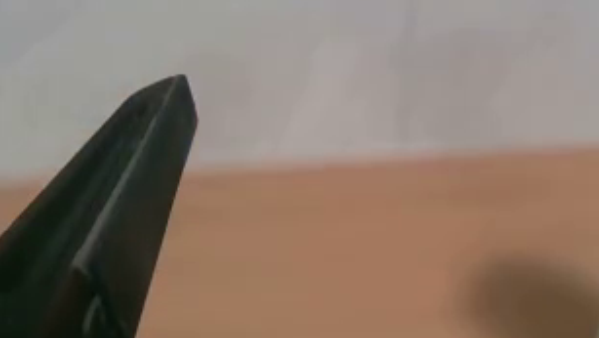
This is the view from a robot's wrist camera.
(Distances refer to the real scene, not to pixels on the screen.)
dist the spot at pixel (572,16) to the spot at pixel (20,67) - 74.9 centimetres
distance between the spot at pixel (379,120) and the spot at pixel (496,290) - 33.9 centimetres
the spot at pixel (381,53) depth value - 86.3 centimetres
lens-to-spot at pixel (20,67) distance - 82.4 centimetres
